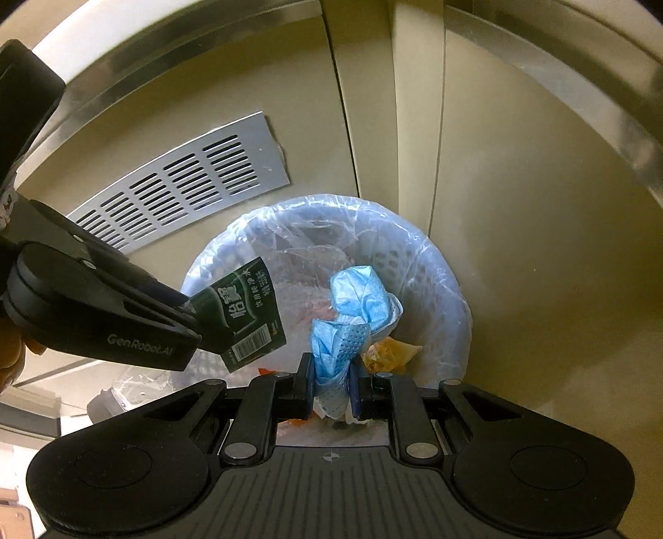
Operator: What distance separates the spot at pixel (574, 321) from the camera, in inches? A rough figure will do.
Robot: 4 inches.
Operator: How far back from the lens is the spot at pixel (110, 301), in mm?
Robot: 96 millimetres or so.
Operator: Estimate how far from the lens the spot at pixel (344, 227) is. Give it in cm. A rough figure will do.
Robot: It's 28 centimetres away.
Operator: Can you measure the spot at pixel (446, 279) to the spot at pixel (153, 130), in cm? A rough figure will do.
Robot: ~24 centimetres
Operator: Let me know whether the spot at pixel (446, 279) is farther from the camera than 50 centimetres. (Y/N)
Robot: N
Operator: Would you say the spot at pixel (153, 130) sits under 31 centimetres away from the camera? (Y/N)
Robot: Y
